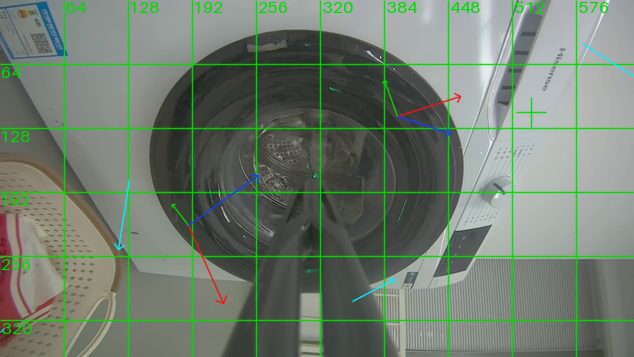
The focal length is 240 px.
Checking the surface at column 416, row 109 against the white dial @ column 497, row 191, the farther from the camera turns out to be the white dial @ column 497, row 191.
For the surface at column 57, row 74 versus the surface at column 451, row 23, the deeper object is the surface at column 57, row 74.
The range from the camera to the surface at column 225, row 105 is 33.7 cm.
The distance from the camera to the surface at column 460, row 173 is 36.6 cm.
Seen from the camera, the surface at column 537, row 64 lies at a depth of 30.7 cm.
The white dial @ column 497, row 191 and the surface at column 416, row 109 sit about 24.4 cm from each other.
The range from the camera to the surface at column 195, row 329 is 92.6 cm.
